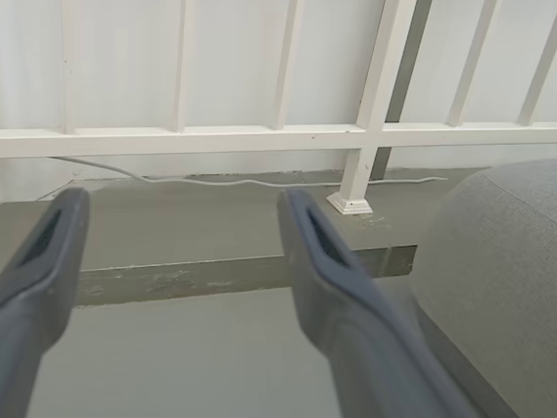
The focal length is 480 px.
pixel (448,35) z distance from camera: 46.2 inches.
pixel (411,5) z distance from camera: 35.2 inches.
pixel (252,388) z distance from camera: 28.0 inches.
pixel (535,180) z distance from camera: 26.7 inches.
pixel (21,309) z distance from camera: 2.8 inches.
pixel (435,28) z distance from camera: 45.7 inches.
